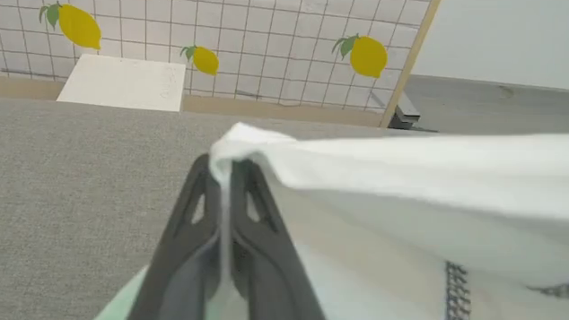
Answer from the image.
Query: Relative to the point at [134, 187], how far back does the point at [389, 50] sit? In inches, please. A rough figure will do.
Result: Roughly 24 in.
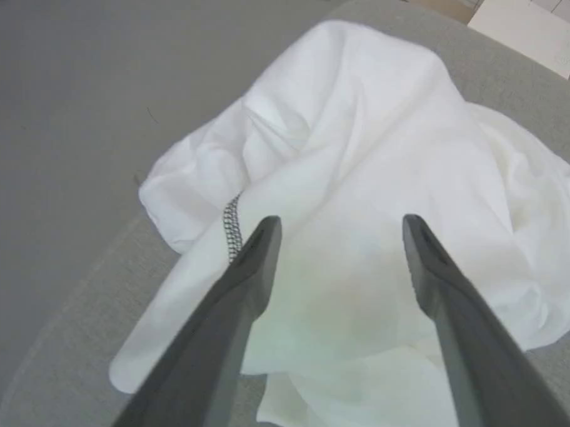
Query: Relative to the point at [398, 396], how far back does the grey floor located at [24, 114] sit? In inches, please. A rough figure will do.
Result: Roughly 24 in.
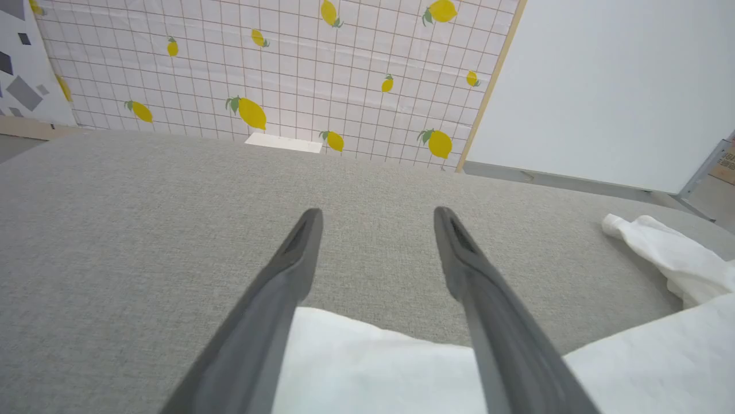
Query: Relative to the point at [436, 374], how far back does the point at [417, 52] sit? In inches, please. A rough figure will do.
Result: Roughly 24 in.
